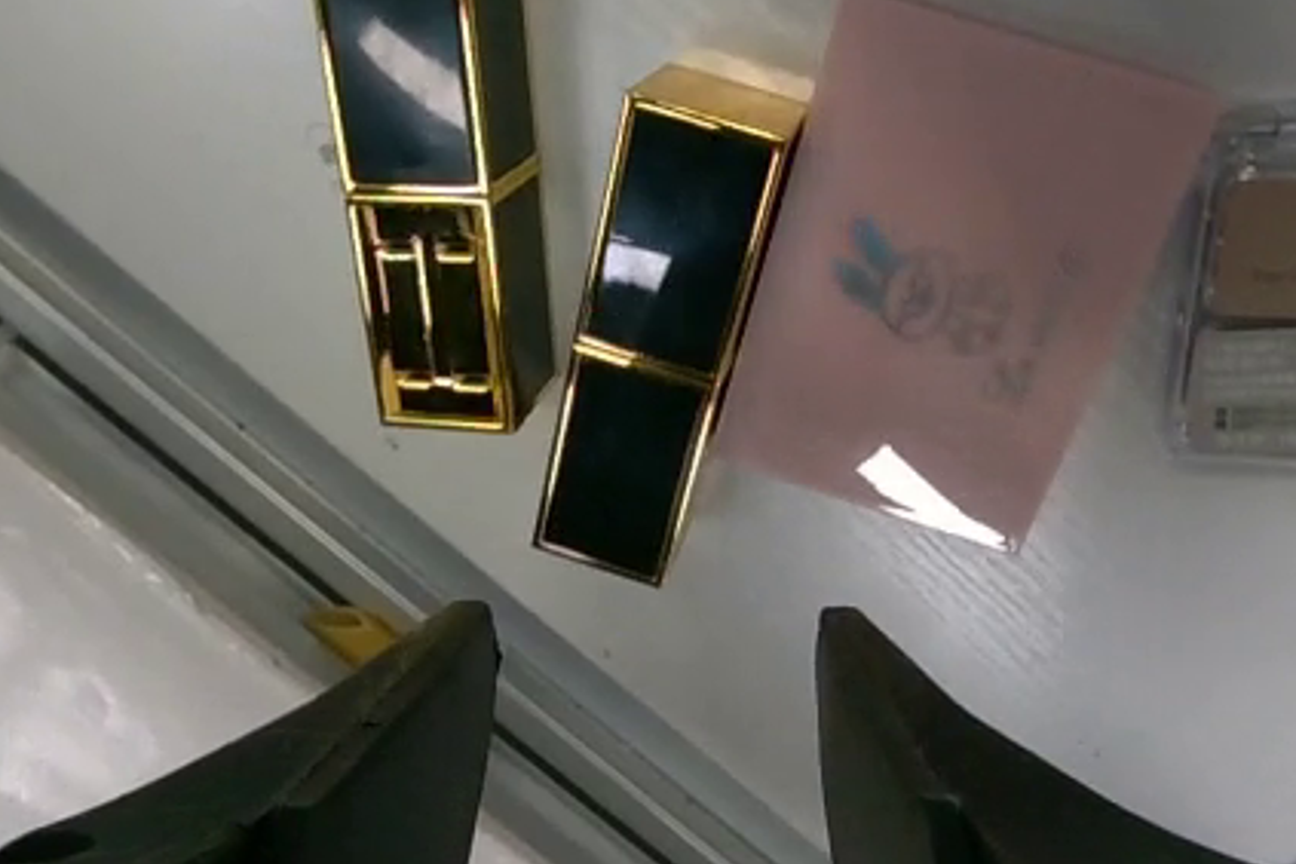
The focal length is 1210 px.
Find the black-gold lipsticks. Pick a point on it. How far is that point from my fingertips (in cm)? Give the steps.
Where the fingertips would meet: at (650, 630), depth ≈ 14.9 cm
Black-gold lipsticks: at (666, 320), depth ≈ 17.0 cm
Ahead = object depth − fingertip depth = 17.0 − 14.9 = 2.1 cm
Right of the fingertips ≈ 0.1 cm
Down from the fingertips ≈ -4.1 cm
Straight-line distance = √(ahead² + right² + down²) = √(2.1² + 0.1² + (-4.1)²) = 4.6 cm
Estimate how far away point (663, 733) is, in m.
0.232
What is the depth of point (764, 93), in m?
0.171
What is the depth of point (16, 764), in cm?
26.8
